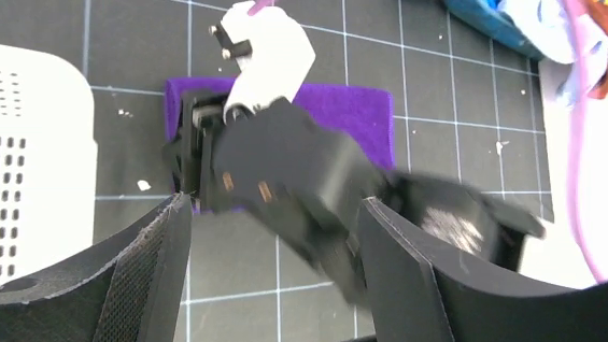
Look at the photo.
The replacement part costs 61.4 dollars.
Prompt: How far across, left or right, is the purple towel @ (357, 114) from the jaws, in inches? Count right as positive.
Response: 4.0

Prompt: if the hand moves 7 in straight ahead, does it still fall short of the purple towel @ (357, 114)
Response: Yep.

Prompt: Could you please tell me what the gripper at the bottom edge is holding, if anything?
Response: The gripper's jaws are apart and do not appear to be holding anything.

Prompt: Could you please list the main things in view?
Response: Purple cloth, black and white mechanical arm, white perforated object, blue container, pink cord, gripper jaws

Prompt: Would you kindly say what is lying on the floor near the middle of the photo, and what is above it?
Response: A purple cloth lies on the grey tiled floor, under a black and white mechanical arm.

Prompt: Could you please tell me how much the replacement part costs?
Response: The replacement part costs 61.4 dollars.

